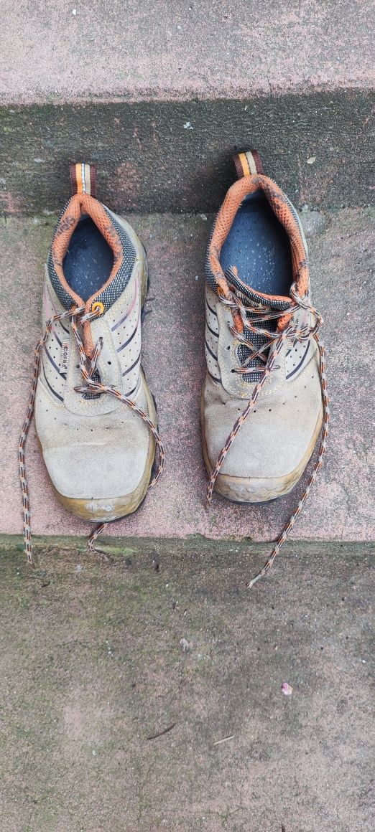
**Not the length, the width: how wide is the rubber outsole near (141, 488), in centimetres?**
~10.3 centimetres

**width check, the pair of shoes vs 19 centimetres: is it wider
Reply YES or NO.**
YES

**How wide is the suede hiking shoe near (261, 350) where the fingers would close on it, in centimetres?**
~10.0 centimetres

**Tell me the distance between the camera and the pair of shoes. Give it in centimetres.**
~52.1 centimetres

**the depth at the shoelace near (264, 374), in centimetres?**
~51.0 centimetres

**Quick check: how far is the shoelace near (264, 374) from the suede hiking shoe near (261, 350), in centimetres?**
~2.0 centimetres

